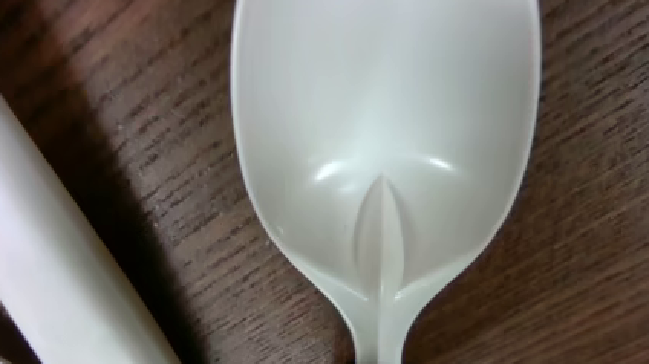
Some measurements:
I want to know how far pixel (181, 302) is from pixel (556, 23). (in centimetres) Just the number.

7.5

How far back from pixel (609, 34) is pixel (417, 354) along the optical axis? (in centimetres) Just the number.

2.2

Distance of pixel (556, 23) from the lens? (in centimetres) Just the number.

6.6

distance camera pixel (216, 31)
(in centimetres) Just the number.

7.1

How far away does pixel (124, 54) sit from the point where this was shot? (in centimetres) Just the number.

7.4

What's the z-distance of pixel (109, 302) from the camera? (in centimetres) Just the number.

8.1

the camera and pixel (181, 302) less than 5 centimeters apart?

Nope.

